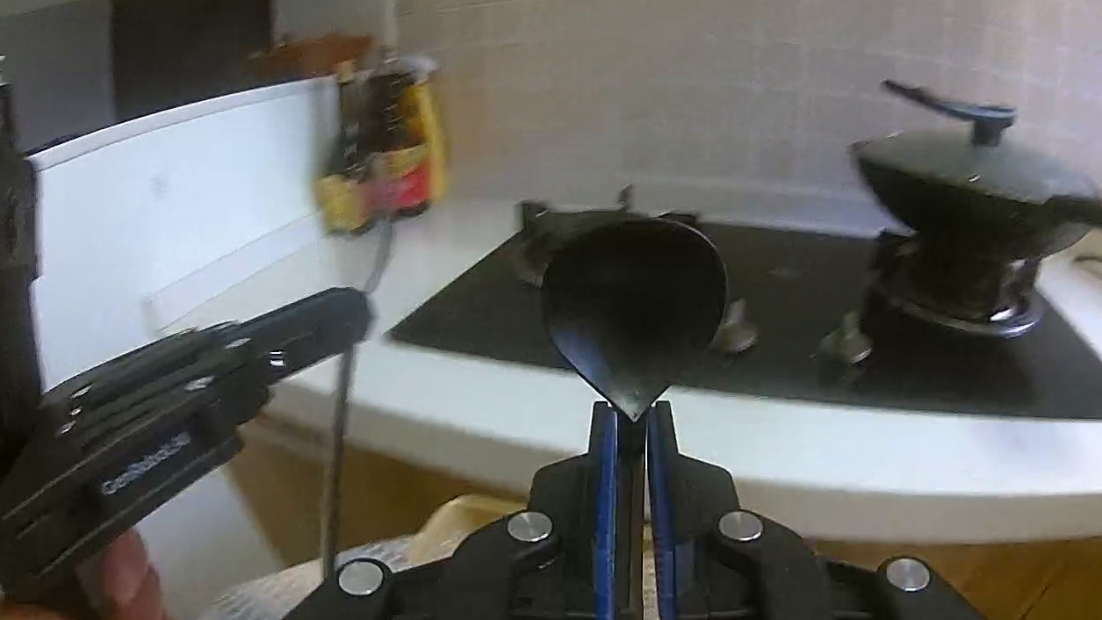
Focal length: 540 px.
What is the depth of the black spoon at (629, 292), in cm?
11.5
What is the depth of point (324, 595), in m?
0.062
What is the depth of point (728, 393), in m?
0.400
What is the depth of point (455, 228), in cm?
77.9
